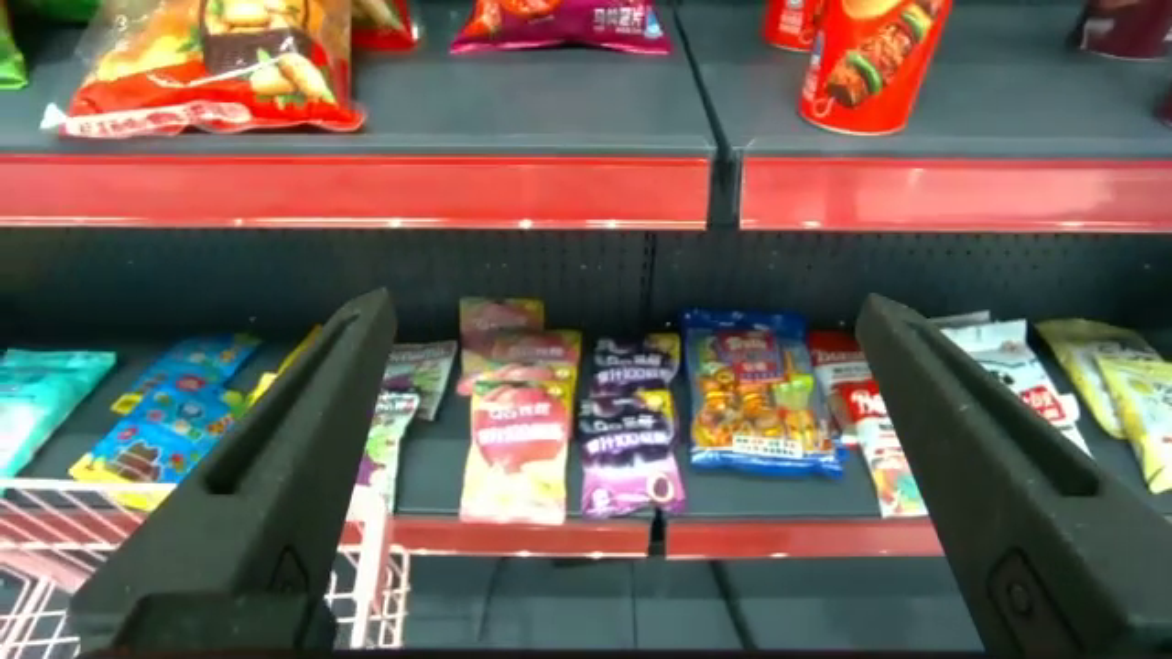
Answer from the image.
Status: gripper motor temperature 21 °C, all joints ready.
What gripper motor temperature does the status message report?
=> 21 °C
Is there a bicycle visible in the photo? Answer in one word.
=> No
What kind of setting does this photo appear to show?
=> It shows dark store shelves with red edges, stocked with packaged snacks.
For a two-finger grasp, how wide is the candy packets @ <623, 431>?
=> 11.3 centimetres
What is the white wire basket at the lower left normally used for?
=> Holding or carrying items
